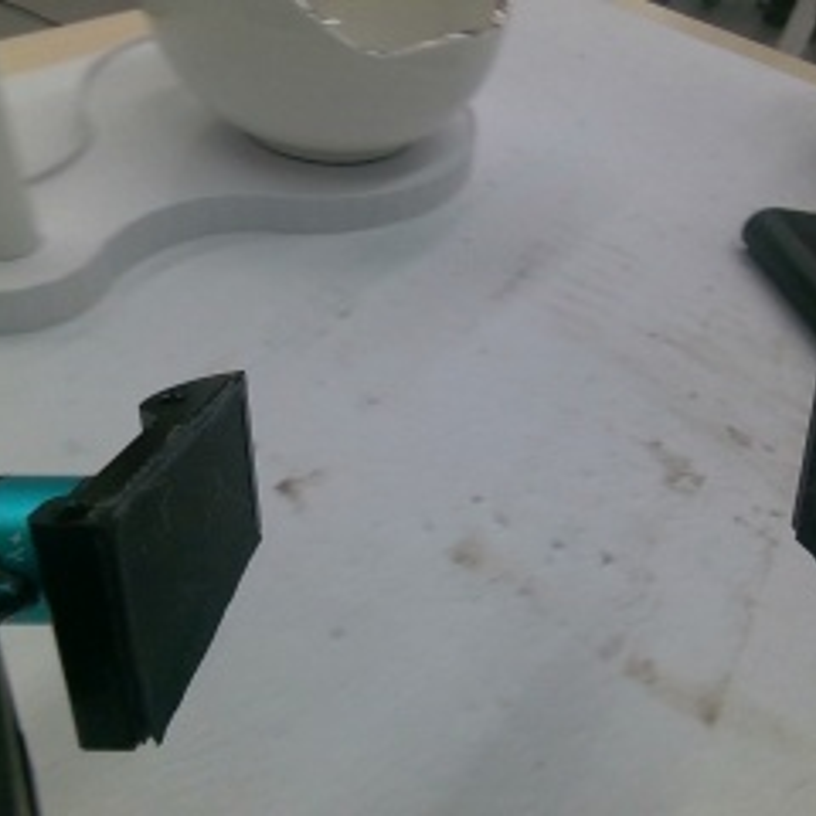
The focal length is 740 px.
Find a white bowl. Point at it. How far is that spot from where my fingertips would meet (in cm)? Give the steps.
Where the fingertips would meet: at (525, 457), depth ≈ 11.4 cm
White bowl: at (338, 76), depth ≈ 24.4 cm
Forward = object depth - fingertip depth = 24.4 - 11.4 = 13.0 cm
Right of the fingertips ≈ -5.1 cm
Down from the fingertips ≈ -11.8 cm
Total distance = √(forward² + right² + down²) = √(13.0² + (-5.1)² + (-11.8)²) = 18.3 cm
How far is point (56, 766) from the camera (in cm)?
14.4
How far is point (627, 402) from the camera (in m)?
0.247
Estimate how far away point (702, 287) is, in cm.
30.3
